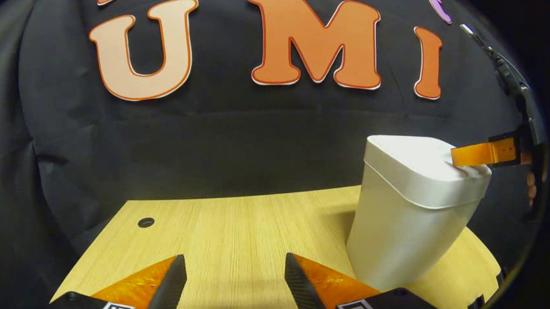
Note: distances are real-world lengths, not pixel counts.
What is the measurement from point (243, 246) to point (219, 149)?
11.39 inches

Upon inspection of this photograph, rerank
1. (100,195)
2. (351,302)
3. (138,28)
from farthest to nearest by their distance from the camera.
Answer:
(100,195)
(138,28)
(351,302)

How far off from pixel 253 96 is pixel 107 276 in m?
0.607

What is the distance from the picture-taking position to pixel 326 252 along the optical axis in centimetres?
44.0

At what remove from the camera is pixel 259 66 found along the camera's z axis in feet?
1.478

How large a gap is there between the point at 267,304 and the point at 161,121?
20.53 inches

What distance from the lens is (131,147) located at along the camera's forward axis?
46.9 cm

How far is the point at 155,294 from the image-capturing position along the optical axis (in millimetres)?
70

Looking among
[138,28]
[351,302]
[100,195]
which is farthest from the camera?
[100,195]

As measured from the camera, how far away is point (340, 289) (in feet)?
0.286

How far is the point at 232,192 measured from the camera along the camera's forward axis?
61.6 cm

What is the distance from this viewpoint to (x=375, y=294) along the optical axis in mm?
77

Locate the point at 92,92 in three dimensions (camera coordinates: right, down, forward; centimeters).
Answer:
(-45.6, -20.2, 36.5)

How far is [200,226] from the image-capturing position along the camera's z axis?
49.7cm

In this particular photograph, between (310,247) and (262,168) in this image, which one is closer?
(310,247)

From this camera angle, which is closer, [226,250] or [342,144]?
[226,250]

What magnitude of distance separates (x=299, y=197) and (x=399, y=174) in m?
0.421

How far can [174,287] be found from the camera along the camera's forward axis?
0.307ft

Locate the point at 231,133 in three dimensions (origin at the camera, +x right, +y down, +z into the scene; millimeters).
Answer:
(-110, -61, 521)

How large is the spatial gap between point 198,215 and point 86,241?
1.308ft

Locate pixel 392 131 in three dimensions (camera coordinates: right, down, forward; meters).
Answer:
(0.384, -0.091, 0.594)

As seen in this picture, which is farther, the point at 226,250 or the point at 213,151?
the point at 213,151

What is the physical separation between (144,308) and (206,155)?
1.654 feet
